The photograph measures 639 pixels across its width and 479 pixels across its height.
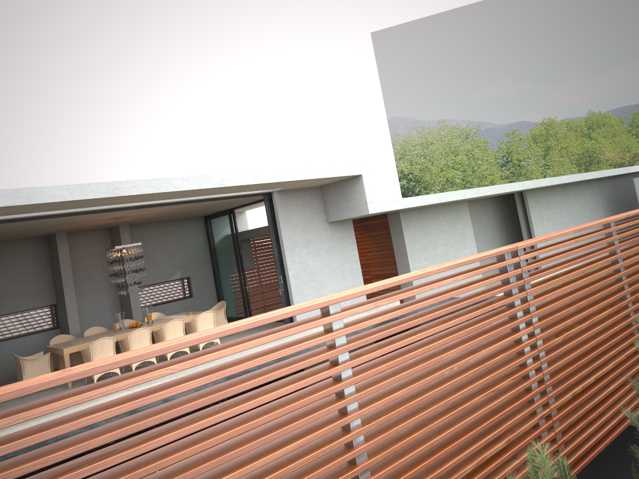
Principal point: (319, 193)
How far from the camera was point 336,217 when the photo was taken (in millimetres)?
13402

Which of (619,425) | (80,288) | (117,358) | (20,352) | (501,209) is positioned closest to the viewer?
(117,358)

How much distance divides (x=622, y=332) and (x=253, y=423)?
4040 millimetres

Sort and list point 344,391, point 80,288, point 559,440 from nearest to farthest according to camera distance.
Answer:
point 344,391, point 559,440, point 80,288

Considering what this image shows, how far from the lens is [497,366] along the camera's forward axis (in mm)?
3812

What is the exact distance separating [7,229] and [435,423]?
10205mm

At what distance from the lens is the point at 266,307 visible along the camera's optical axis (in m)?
18.3

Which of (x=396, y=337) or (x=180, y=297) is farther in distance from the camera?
(x=180, y=297)

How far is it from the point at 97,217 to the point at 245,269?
6690 mm

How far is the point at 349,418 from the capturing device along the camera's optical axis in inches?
111

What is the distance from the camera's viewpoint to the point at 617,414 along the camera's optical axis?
15.5 feet

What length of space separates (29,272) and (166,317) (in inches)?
145

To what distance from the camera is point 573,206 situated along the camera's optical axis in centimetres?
2230

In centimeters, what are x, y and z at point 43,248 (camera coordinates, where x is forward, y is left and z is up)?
(1389, 696, -139)

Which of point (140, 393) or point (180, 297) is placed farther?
point (180, 297)

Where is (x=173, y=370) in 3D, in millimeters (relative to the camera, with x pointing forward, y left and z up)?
(2272, 600, -732)

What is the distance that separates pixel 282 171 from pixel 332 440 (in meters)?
8.61

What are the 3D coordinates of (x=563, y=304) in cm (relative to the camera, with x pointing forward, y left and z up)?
(464, -205, -94)

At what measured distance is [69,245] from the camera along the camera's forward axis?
563 inches

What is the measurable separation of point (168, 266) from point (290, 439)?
1396 cm

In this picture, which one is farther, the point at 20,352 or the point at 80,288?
the point at 80,288

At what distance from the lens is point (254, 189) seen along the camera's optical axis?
11786 mm

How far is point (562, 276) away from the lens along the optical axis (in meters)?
4.48
